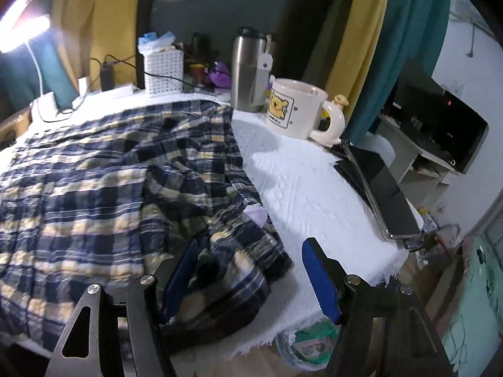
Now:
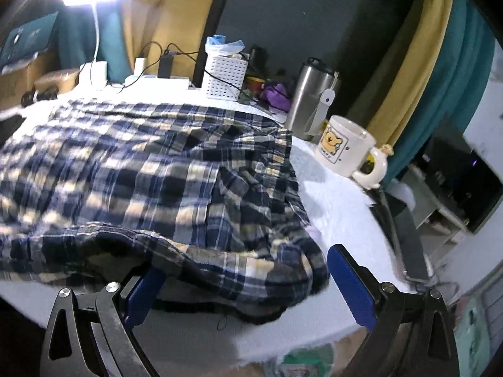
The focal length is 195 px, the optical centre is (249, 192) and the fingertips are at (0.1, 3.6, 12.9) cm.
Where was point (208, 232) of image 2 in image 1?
[142, 236]
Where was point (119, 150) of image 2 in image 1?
[63, 176]
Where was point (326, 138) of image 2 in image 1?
[272, 104]
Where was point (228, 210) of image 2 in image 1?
[163, 208]
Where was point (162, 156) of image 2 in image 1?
[98, 170]
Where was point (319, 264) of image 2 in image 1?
[265, 250]
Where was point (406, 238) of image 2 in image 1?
[384, 193]
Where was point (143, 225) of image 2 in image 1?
[87, 242]
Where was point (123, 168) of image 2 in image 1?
[67, 192]
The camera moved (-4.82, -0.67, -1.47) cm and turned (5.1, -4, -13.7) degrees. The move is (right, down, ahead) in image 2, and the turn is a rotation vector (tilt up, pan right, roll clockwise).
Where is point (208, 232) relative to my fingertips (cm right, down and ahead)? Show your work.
Same point in image 1: (142, 236)
Lens distortion: too large to triangulate
Estimated depth ≈ 14.5 cm
Right of the camera = (x - centre x) × depth / focal length = (208 - 249) × 14.5 / 195 = -3.0 cm
Down from the camera = (y - centre y) × depth / focal length = (232 - 192) × 14.5 / 195 = 3.0 cm
Offset = (right, down, depth) - fingertips = (-3.0, 3.0, 14.5) - (0.1, 3.6, 12.9) = (-3.1, -0.6, 1.6) cm
Between the fingers? no
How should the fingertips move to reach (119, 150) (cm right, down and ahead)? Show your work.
Same point in image 1: (63, 176)
Lens distortion: too large to triangulate
Estimated depth ≈ 18.3 cm
Right of the camera ≈ -14.8 cm
Down from the camera ≈ -4.8 cm
Offset = (right, down, depth) - fingertips = (-14.8, -4.8, 18.3) - (0.1, 3.6, 12.9) = (-14.9, -8.4, 5.4) cm
Between the fingers? no
